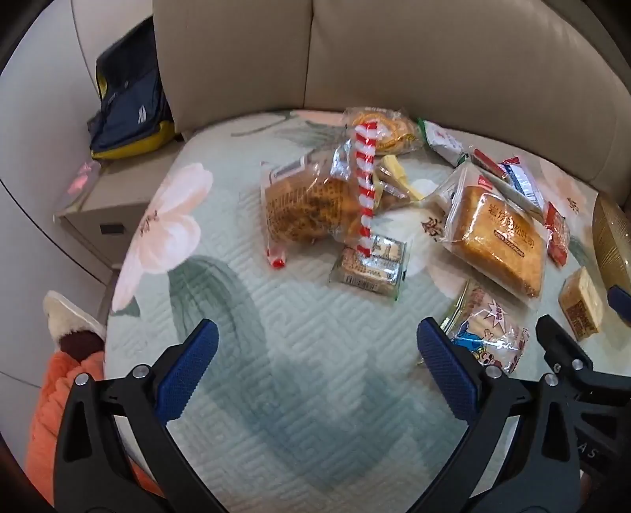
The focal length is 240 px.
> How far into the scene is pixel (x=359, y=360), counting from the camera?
15.9 cm
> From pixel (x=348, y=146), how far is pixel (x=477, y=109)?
27.5 cm
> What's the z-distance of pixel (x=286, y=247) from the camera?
19.2 cm
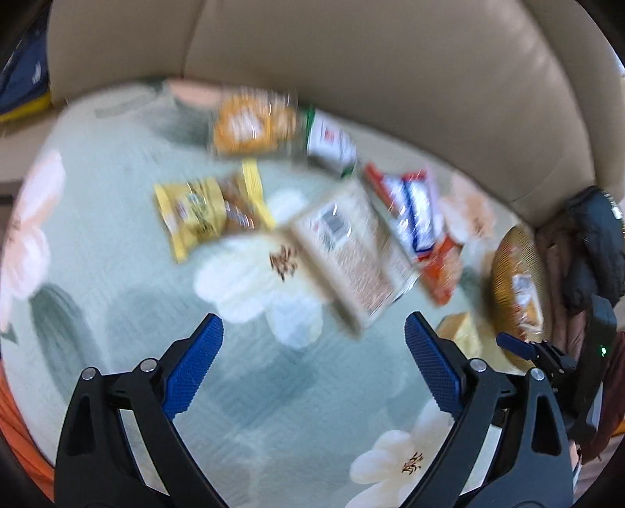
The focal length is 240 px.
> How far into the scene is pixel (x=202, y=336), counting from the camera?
8.9 cm
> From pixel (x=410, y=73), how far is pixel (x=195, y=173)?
25.9 cm
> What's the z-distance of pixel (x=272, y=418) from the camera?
16.0 cm
